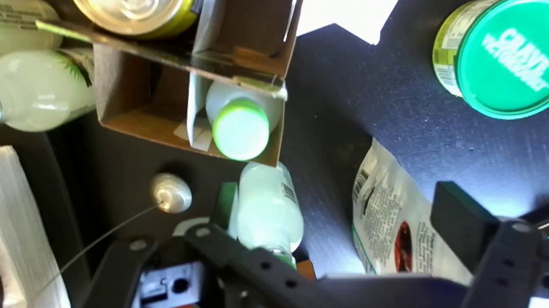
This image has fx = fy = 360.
Distance of the yellow-sided can located at [129, 2] from camera < 3 inches?
No
Which one is closer to the lens, the cardboard caddy located at [115, 89] or the surface at [283, 2], in this image?
Pretty sure it's the cardboard caddy located at [115, 89].
Distance of the surface at [87, 75] from the lens, in inches?
Around 9.8 inches.
What's the length of the vector from the yellow-sided can located at [129, 2] to the cardboard caddy located at [115, 89], in inches?
Around 3.1 inches.
